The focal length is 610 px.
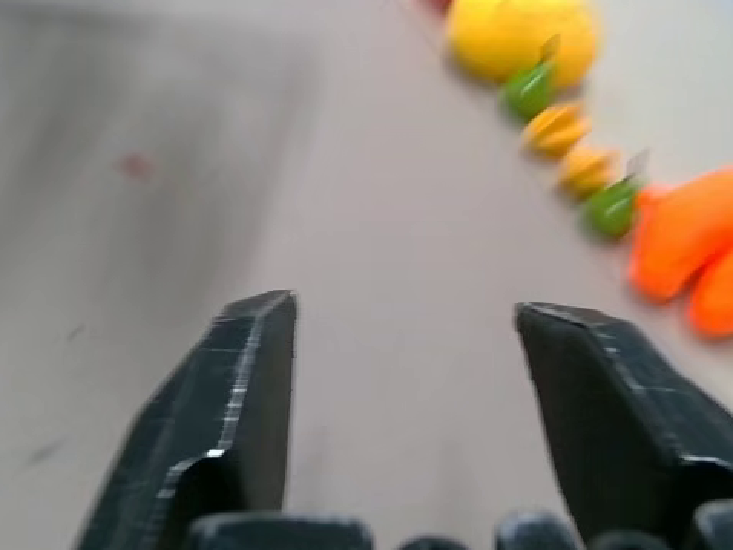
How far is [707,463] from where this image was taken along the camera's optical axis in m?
0.061

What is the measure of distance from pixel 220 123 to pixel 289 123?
3.5cm

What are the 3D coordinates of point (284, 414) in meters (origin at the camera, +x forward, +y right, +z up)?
(0.088, -0.012, -0.020)

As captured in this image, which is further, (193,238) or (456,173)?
(456,173)

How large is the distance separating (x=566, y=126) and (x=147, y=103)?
227 mm

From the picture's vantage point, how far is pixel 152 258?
238mm

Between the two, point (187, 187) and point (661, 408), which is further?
point (187, 187)

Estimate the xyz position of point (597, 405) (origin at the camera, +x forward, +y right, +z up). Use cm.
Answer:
(7.3, 2.8, -1.6)

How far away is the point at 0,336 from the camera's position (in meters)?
0.201

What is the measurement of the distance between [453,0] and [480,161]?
5.49 inches

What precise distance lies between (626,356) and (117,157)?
0.792ft

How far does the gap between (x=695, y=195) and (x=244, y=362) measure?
308 mm

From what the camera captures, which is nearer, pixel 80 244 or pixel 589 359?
pixel 589 359

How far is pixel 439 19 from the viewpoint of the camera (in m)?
0.417

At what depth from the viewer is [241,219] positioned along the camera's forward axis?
263 mm

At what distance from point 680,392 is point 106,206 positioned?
230 mm

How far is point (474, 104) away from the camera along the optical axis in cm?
36.8

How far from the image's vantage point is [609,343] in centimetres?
7.4

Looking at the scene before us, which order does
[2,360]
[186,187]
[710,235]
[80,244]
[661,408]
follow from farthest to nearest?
[710,235] → [186,187] → [80,244] → [2,360] → [661,408]

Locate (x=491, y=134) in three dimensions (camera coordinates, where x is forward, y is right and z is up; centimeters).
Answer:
(35.7, 7.3, 8.2)

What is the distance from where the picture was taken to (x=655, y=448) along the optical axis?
0.204ft

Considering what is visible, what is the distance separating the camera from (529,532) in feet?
0.198

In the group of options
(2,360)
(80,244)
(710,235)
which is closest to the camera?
(2,360)
